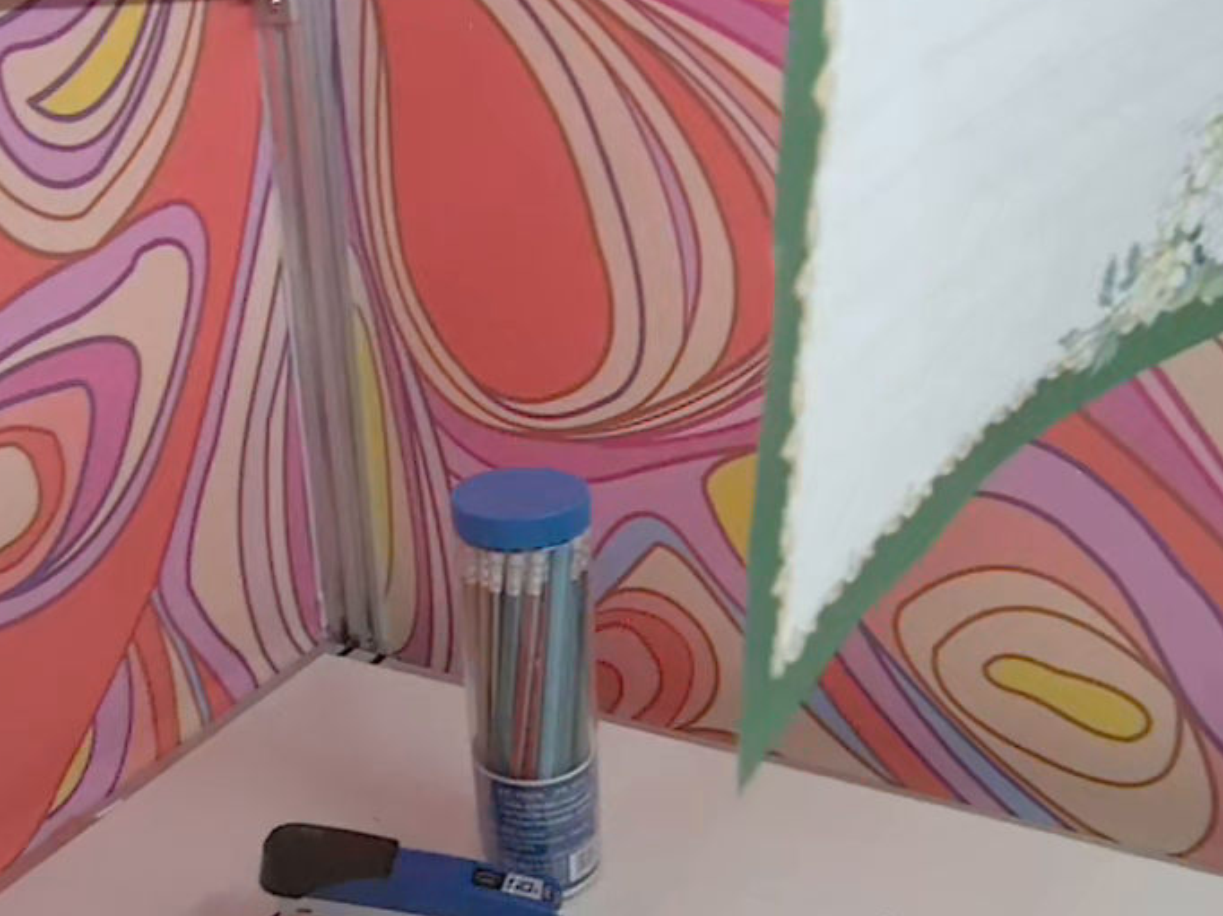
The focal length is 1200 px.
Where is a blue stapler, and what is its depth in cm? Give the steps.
Location: (388, 907)
Edge pixels: (269, 894), (557, 904)
Apparent span = √((557 - 269)² + (904 - 894)²) = 288 px
Physical span ≈ 14.2 cm
Depth = focal length · physical span / apparent span = 1200 · 14.2 / 288 = 59.2 cm
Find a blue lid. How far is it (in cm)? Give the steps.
Location: (520, 511)
Edge pixels: (452, 509), (590, 509)
Apparent span = 590 - 452 = 138 px
Physical span ≈ 6.5 cm
Depth = focal length · physical span / apparent span = 1200 · 6.5 / 138 = 56.5 cm
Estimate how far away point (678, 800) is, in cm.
70.9
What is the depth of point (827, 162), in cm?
10.8
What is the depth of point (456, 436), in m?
0.866
